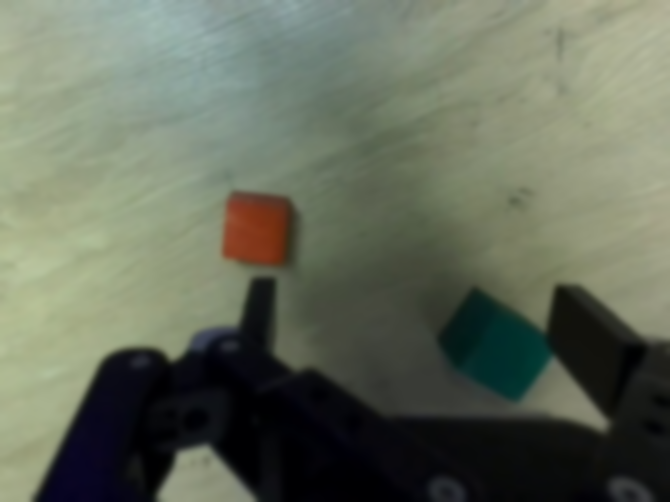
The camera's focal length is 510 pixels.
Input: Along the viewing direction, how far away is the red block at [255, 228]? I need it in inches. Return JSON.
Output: {"estimate_in": 12.6}
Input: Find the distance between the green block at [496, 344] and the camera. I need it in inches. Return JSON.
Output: {"estimate_in": 13.3}
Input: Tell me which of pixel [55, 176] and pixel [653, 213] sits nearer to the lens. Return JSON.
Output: {"estimate": "pixel [55, 176]"}
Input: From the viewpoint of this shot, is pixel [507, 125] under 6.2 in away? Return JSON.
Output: {"estimate": false}
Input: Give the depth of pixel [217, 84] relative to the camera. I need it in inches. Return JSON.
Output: {"estimate_in": 13.0}
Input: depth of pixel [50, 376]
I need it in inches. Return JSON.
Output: {"estimate_in": 14.2}
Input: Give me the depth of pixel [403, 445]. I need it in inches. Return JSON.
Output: {"estimate_in": 3.1}
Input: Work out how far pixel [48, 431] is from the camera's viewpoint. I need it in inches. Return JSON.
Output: {"estimate_in": 14.6}
